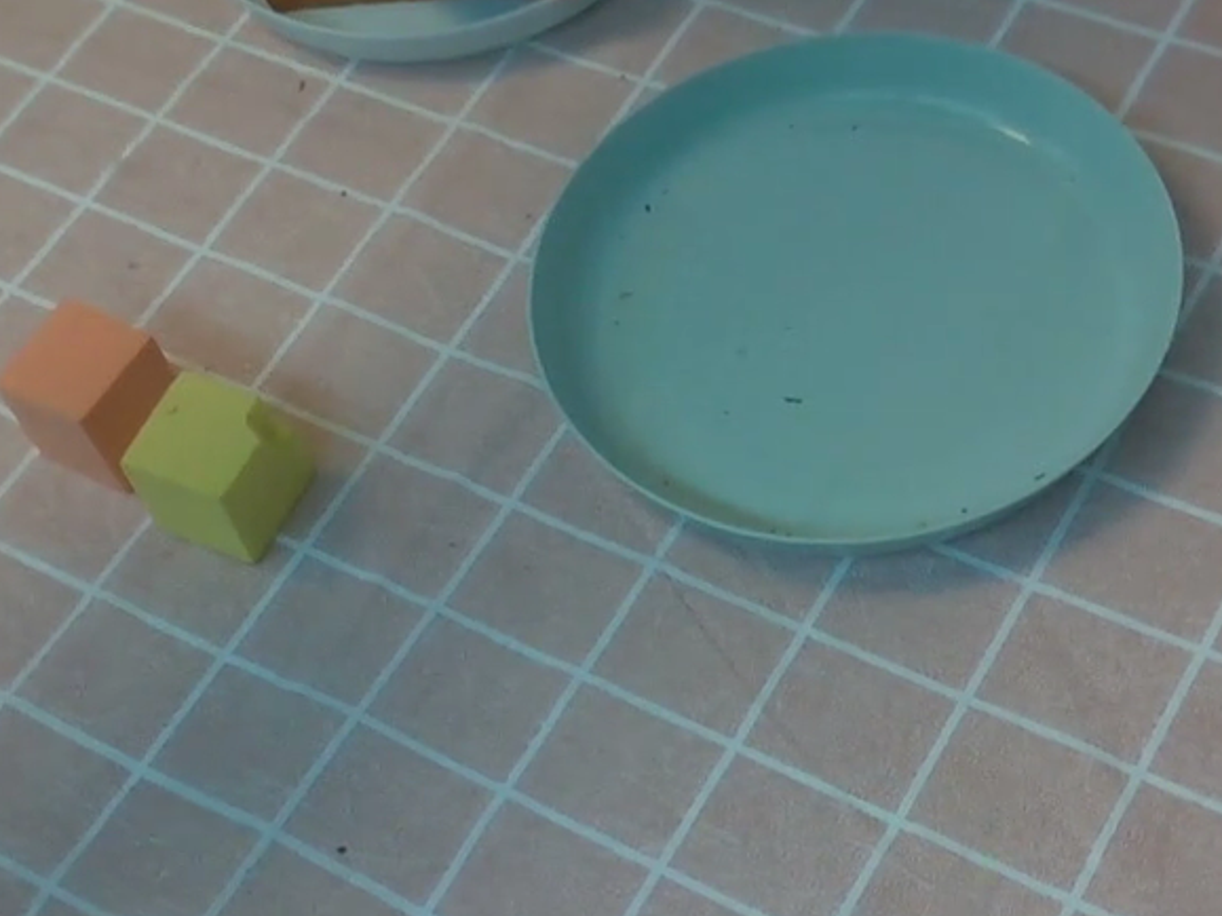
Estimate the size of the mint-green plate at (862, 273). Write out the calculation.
Actual size ≈ 18.8 cm
Edge pixels: (532, 293), (1178, 293)
Apparent size = 1178 − 532 = 646 px
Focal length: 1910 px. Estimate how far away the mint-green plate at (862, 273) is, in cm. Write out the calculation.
Depth = focal length × actual size ÷ apparent size = 1910 × 18.8 ÷ 646 = 55.6 cm
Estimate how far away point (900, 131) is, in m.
0.60
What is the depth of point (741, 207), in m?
0.60
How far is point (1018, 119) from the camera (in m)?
0.59
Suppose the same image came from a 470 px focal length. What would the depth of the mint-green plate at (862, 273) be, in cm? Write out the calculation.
Depth = focal length × actual size ÷ apparent size = 470 × 18.8 ÷ 646 = 13.7 cm
